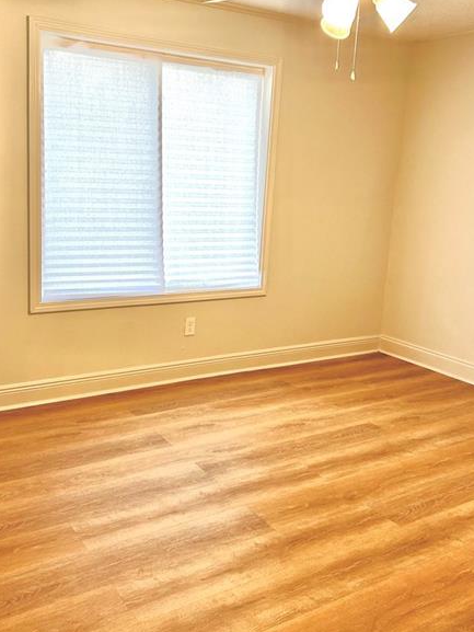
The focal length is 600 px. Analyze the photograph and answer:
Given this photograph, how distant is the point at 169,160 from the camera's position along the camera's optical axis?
371 cm

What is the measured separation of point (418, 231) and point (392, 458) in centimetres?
218

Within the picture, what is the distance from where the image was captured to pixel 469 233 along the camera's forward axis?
4370mm

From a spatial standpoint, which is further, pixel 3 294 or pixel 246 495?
pixel 3 294

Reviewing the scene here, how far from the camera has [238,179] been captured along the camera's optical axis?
4037 millimetres

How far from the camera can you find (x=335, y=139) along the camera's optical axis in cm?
439

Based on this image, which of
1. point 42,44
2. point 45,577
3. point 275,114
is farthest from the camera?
point 275,114

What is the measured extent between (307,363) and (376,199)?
1.38m

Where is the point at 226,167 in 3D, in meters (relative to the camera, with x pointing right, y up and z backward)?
(-0.07, 0.99, -3.96)

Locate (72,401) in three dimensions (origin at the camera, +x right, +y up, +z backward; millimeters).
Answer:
(-986, -511, -3594)

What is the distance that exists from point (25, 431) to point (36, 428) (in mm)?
59

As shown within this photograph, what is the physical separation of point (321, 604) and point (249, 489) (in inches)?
29.8

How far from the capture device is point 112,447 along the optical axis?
3.07 m

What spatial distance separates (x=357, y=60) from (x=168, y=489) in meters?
3.28

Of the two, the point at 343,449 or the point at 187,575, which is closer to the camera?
the point at 187,575

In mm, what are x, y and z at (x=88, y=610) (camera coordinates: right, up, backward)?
(-478, -943, -1949)

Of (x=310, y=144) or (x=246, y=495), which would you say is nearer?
(x=246, y=495)

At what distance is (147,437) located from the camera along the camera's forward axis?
10.5ft

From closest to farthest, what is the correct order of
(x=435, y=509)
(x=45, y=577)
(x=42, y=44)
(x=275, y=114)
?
(x=45, y=577) → (x=435, y=509) → (x=42, y=44) → (x=275, y=114)

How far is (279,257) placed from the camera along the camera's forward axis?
4.33 m

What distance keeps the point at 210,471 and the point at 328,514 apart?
60 centimetres

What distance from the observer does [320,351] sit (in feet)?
15.5

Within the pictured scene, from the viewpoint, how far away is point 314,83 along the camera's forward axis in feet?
13.7
